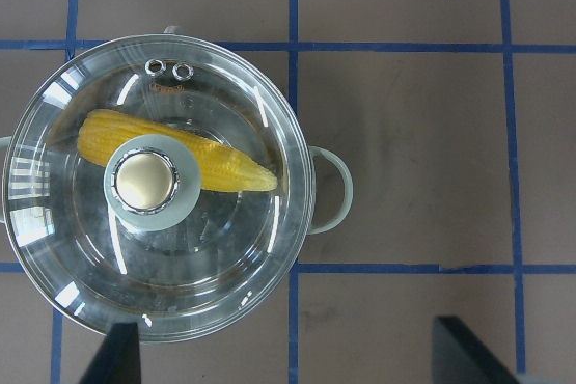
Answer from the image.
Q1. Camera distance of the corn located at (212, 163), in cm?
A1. 42.4 centimetres.

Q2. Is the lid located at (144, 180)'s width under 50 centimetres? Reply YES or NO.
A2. YES.

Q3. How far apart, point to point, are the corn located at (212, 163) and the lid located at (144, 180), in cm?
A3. 11.3 centimetres.

